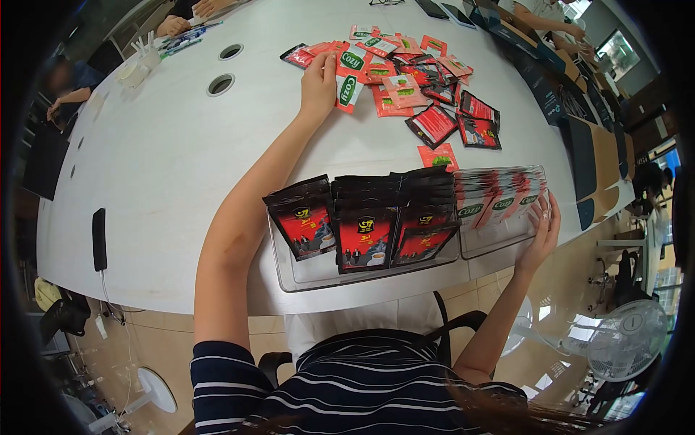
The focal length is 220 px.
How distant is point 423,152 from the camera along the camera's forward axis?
0.326 meters

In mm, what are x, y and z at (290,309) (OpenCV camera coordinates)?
(-85, 128, 279)

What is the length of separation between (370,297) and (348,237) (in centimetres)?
10.4

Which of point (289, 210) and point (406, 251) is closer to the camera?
point (289, 210)

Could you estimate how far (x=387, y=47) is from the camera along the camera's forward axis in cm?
35.7

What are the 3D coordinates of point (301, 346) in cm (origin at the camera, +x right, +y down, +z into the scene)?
(-11.4, 29.2, 43.0)

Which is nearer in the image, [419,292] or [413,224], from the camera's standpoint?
[413,224]

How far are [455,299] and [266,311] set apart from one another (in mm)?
1020

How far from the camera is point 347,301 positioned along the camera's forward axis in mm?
287

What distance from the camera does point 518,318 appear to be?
98.3 cm

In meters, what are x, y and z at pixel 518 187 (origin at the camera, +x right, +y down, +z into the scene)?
(0.244, -0.042, 0.256)

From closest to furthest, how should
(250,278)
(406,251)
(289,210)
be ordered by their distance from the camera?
(289,210) → (406,251) → (250,278)

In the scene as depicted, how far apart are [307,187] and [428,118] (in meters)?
0.254

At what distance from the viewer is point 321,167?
30.8cm

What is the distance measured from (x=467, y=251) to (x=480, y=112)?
27.6 cm

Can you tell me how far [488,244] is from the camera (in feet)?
1.009

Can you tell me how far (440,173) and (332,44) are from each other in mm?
362

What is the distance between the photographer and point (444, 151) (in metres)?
0.327

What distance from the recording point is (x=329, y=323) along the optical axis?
447 mm

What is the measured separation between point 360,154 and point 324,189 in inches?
5.15

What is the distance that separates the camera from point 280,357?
0.450m

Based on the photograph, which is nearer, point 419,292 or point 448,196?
point 448,196

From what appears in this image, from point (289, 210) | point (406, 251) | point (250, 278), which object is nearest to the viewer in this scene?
point (289, 210)
